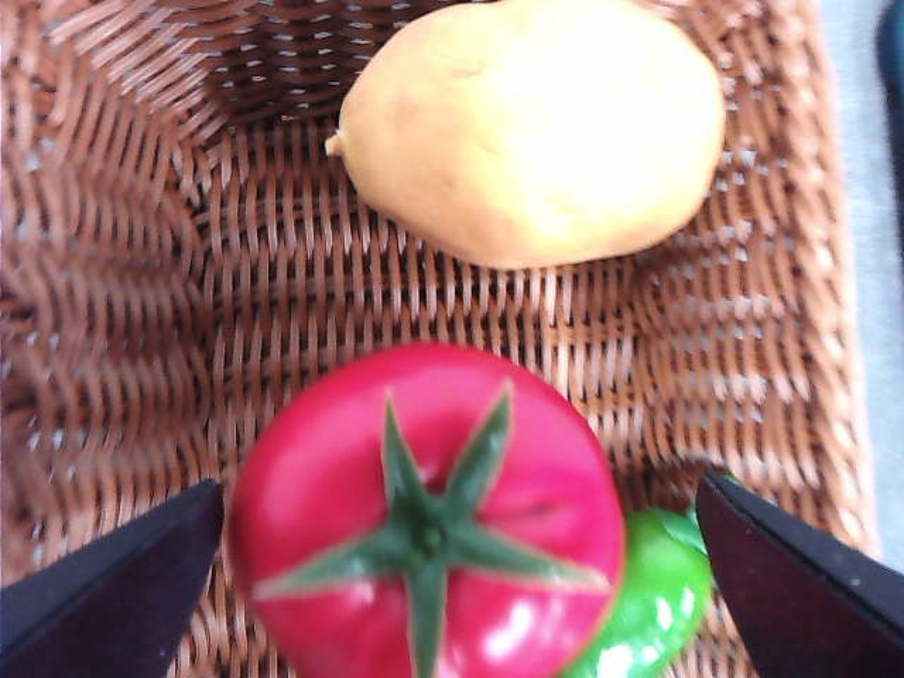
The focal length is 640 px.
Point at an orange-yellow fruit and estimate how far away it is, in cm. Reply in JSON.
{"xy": [544, 127], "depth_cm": 13.5}
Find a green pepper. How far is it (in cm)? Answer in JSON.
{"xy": [650, 599], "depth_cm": 16.4}
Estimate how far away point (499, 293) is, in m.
0.20
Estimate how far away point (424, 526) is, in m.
0.11
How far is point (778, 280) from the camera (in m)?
0.16
